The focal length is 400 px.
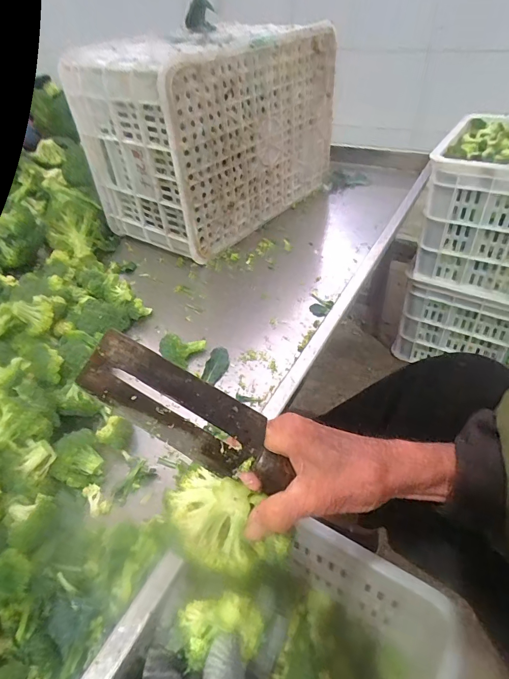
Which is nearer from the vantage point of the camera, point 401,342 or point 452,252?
point 452,252

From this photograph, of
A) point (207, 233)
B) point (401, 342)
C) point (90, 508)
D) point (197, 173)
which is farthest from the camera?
point (401, 342)

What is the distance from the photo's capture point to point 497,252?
2.648 ft

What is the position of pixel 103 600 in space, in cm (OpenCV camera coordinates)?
(-13.6, 23.5, 35.7)

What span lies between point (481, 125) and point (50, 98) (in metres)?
0.98

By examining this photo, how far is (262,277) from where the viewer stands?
0.74 meters

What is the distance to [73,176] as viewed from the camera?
2.757 feet

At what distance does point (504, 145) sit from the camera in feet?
2.70

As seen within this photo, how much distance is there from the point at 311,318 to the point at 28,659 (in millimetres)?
512

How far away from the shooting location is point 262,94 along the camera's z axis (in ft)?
2.30

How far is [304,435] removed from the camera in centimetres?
30.2

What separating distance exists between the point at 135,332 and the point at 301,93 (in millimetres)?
569

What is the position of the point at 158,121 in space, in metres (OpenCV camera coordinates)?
(-0.147, -0.332, 0.605)

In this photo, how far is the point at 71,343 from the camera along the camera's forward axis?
54.3cm

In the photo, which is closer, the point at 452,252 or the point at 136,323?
the point at 136,323

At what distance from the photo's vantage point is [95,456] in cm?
45.3

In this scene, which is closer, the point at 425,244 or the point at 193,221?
the point at 193,221

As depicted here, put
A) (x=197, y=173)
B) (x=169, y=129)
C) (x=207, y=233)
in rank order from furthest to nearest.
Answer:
(x=207, y=233), (x=197, y=173), (x=169, y=129)

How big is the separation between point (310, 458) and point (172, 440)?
10.4 cm

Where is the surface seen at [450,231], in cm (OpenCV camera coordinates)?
(40.8, -22.4, 82.8)

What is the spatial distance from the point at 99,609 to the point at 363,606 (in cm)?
38.9

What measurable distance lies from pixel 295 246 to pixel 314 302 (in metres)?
0.19

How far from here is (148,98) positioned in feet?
1.93
